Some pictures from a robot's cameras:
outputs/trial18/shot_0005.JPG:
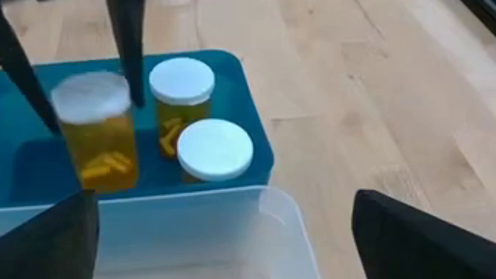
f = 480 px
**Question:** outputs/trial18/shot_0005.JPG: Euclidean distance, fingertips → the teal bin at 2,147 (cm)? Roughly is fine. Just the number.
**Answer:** 27

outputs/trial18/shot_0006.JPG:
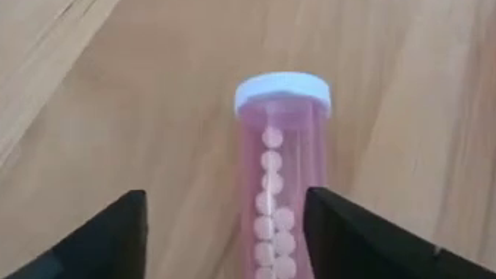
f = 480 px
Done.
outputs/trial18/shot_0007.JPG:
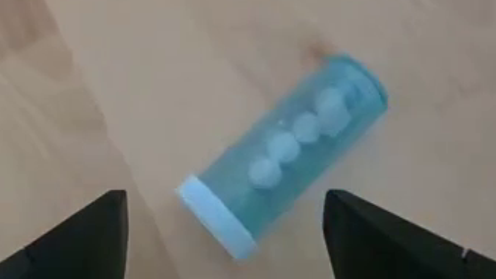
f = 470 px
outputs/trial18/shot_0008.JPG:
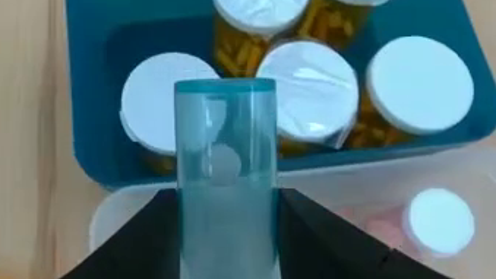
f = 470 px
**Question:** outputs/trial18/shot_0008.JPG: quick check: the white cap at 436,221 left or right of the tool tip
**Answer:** right

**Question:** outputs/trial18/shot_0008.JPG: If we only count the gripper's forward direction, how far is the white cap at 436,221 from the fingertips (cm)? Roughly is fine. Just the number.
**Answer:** 7

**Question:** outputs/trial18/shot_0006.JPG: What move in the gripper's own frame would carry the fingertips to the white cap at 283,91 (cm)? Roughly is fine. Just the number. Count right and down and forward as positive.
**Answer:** +2, -2, +2

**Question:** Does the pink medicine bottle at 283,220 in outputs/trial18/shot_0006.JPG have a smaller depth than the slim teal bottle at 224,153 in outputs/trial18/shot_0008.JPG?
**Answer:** nope

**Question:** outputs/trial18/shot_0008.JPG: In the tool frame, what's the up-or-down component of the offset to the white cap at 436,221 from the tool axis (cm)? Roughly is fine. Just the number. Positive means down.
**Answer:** +5

